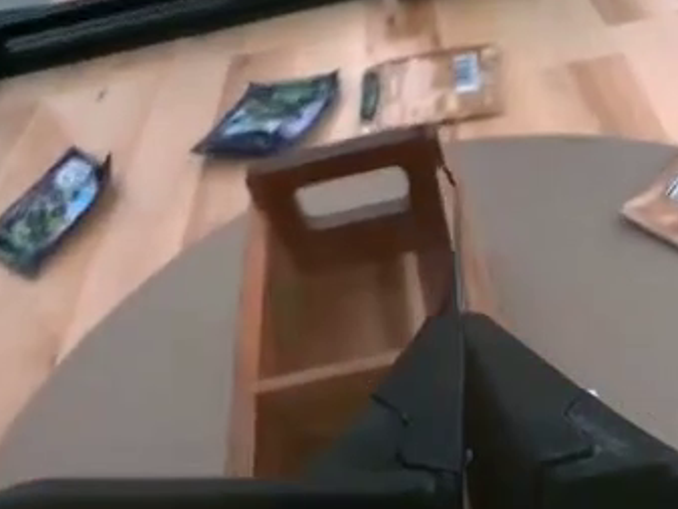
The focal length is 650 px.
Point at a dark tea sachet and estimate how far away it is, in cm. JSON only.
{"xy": [41, 220], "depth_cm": 33.6}
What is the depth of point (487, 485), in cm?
8.0
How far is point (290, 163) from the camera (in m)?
0.23
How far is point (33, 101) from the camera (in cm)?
45.3
